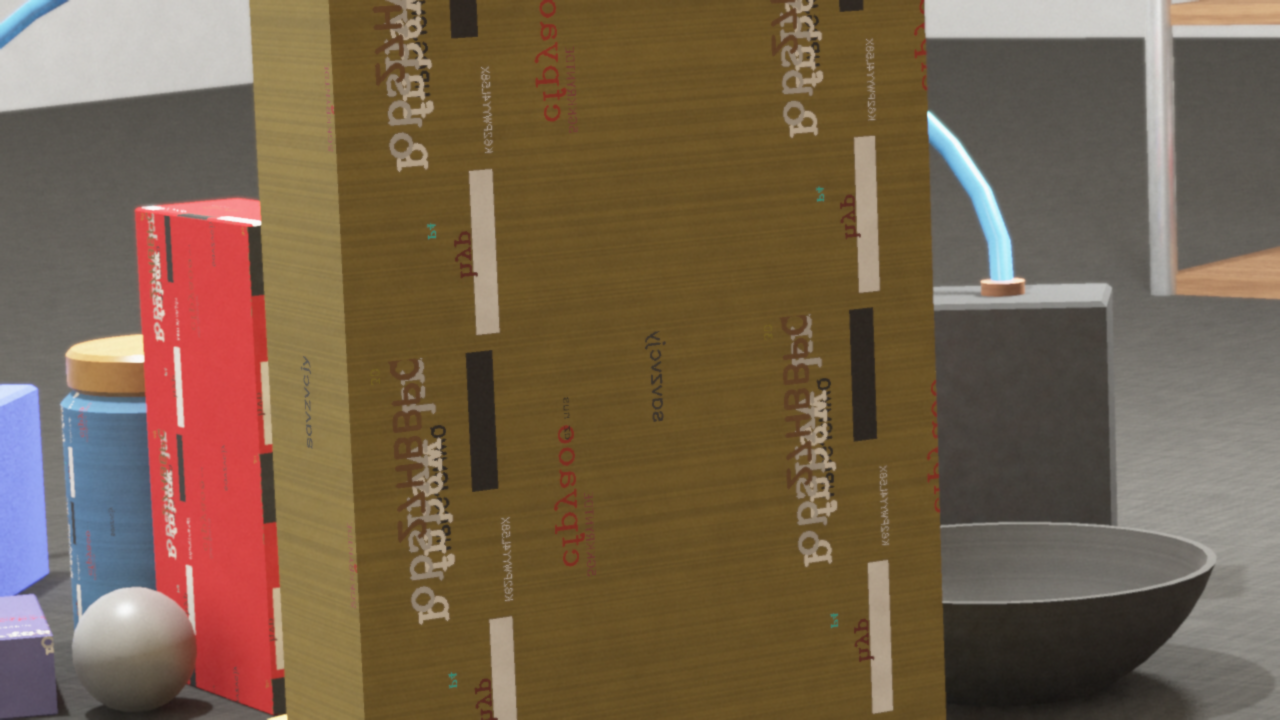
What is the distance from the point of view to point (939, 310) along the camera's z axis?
1.462 metres

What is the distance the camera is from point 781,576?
1.131m

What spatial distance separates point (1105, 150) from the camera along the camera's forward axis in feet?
11.156

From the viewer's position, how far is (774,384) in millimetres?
1124

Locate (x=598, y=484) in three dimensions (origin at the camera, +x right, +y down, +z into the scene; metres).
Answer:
(-0.012, 0.035, 1.098)

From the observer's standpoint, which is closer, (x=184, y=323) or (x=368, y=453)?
(x=368, y=453)

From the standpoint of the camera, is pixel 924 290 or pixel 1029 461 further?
pixel 1029 461

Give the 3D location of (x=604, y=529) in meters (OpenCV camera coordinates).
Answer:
(-0.010, 0.048, 1.101)

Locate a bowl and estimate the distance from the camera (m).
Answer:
[1063,630], 1.270 m

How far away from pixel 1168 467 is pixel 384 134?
2.562 ft

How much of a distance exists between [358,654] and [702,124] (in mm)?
178

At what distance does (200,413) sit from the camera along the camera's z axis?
1358mm

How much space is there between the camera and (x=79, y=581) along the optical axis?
56.26 inches

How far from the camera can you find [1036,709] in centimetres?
130.1

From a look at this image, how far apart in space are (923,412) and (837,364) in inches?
1.34

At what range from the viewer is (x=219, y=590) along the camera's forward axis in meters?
1.360

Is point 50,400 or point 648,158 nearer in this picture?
point 648,158

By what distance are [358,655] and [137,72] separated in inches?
143.88
